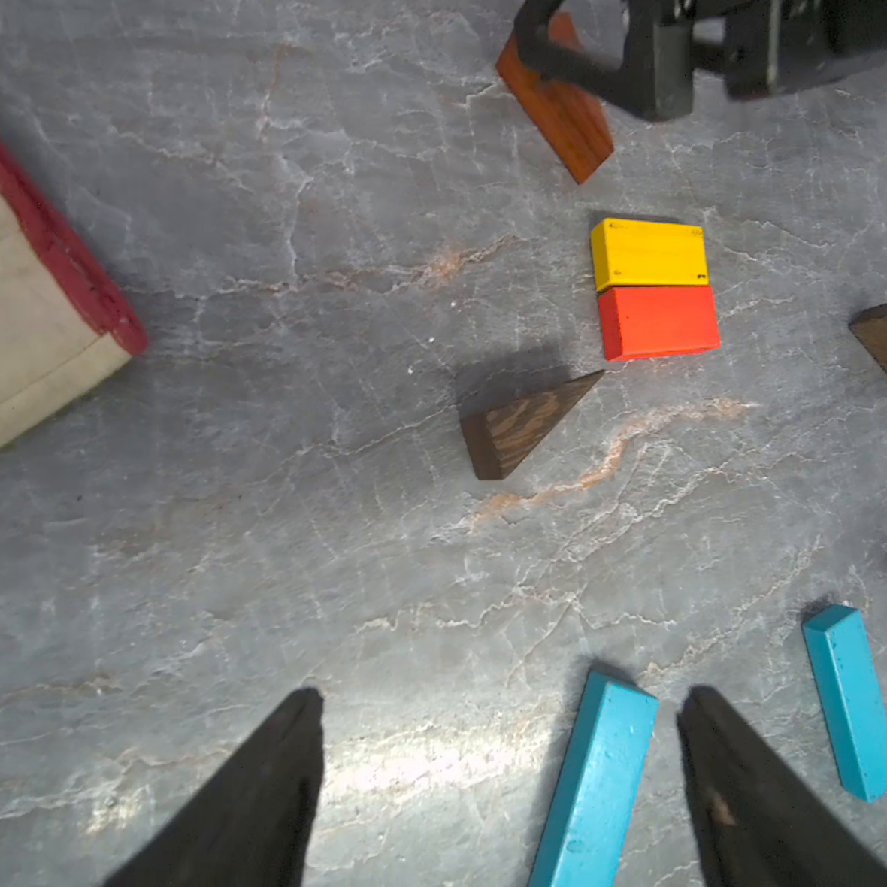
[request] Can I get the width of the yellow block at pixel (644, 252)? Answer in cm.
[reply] 2.9 centimetres
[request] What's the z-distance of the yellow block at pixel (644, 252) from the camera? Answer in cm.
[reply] Looks like 24.3 centimetres.
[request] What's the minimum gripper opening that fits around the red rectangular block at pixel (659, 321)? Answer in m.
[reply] I'd put it at 0.031 metres.
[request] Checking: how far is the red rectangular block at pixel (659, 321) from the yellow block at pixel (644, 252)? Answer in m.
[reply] About 0.032 metres, straight-line.
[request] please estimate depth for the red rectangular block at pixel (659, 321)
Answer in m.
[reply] That's 0.242 metres.
